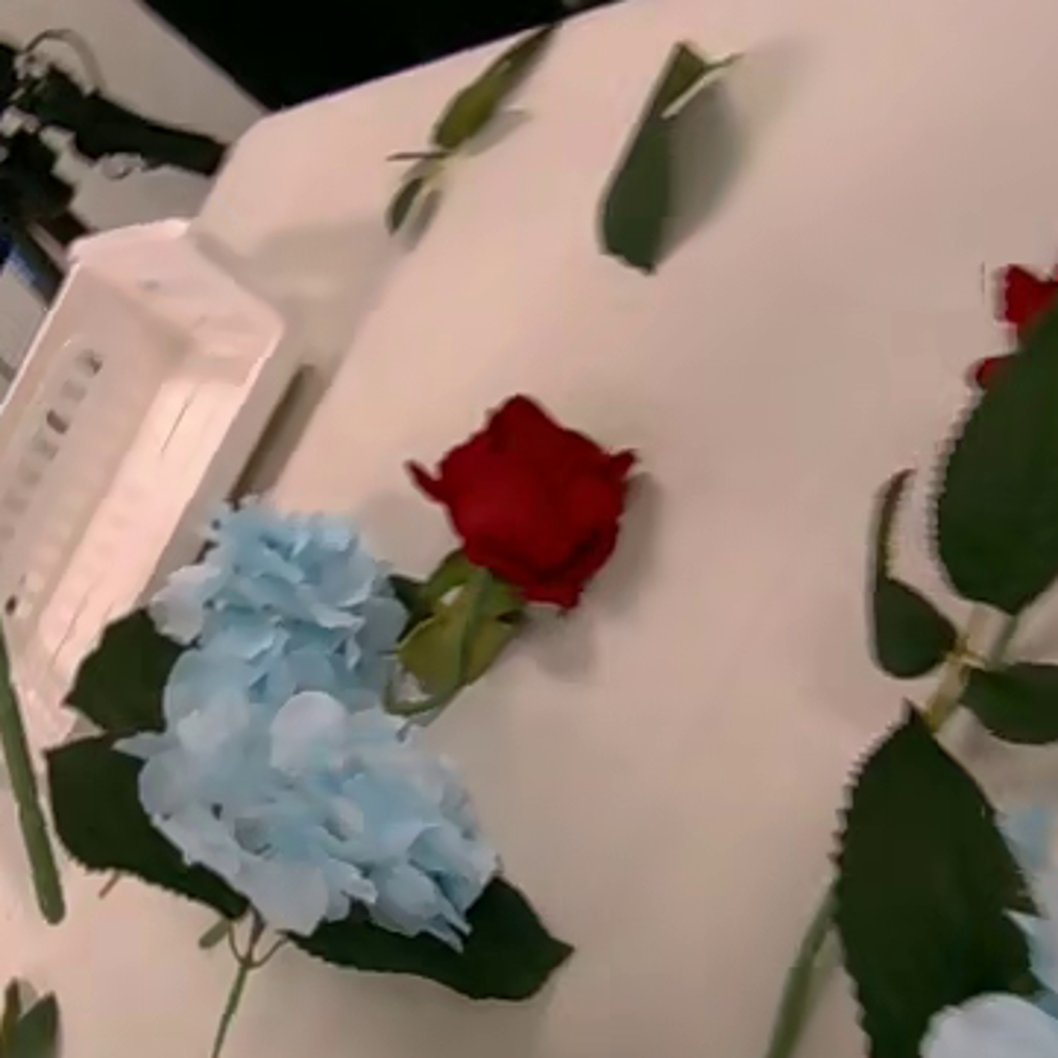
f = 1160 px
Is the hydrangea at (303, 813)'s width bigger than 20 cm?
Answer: nope
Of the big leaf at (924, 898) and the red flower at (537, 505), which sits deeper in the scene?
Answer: the red flower
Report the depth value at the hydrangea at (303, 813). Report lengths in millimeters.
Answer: 408 mm
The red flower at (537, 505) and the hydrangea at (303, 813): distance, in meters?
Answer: 0.143 m
